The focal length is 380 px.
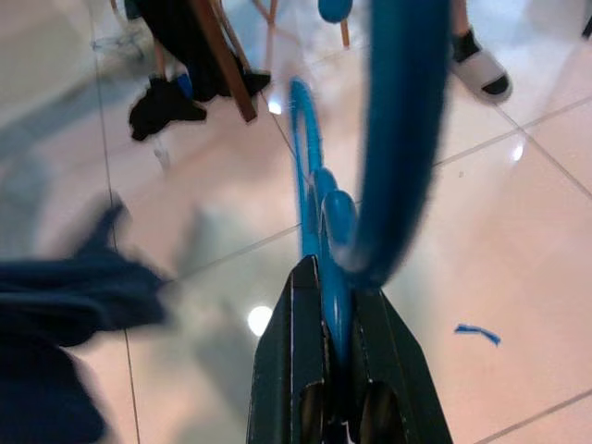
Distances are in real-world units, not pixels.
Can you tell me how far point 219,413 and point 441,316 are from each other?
1.637ft

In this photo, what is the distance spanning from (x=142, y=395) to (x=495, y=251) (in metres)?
0.834

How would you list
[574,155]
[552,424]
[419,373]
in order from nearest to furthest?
[419,373] < [552,424] < [574,155]

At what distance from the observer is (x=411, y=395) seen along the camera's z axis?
0.064 metres

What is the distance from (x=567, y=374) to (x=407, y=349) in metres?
0.809

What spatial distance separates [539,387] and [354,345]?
2.609 ft

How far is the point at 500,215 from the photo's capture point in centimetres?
86.3

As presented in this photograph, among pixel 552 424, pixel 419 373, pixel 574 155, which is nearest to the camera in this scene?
pixel 419 373

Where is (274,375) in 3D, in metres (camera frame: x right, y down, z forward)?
(-0.003, 0.027, 0.066)

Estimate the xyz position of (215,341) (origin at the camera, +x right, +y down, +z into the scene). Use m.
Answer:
(-0.171, 0.277, 0.869)

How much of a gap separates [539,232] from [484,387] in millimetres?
357

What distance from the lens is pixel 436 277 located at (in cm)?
82.9

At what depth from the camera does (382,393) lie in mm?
64

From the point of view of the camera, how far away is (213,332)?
0.881 metres

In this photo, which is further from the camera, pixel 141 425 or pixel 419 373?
pixel 141 425

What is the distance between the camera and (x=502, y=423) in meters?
0.667

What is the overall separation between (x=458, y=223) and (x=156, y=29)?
38.27 inches

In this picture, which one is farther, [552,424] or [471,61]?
[471,61]

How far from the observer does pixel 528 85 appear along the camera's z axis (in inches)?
40.73

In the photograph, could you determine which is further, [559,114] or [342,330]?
[559,114]

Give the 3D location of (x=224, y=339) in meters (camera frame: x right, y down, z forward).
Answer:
(-0.151, 0.272, 0.866)

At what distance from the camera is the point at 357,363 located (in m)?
0.068

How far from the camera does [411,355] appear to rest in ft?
0.229
